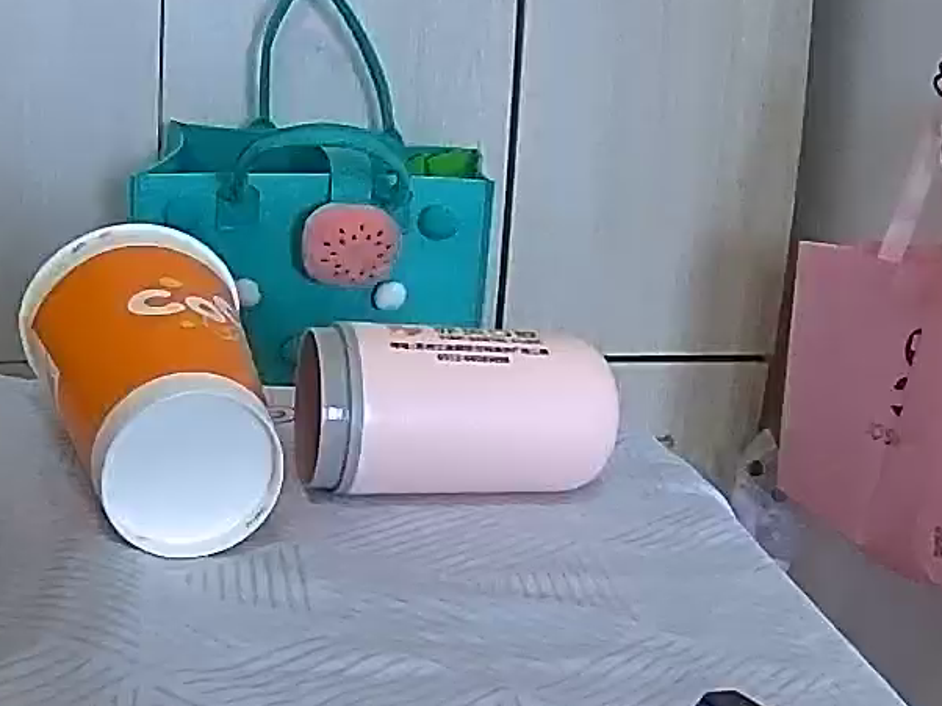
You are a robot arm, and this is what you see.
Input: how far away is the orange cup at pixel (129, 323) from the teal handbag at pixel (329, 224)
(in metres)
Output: about 0.545 m
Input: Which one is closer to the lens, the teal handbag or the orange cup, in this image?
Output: the orange cup
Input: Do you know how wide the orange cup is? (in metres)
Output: about 0.068 m
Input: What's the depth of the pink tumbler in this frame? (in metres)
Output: about 0.399 m
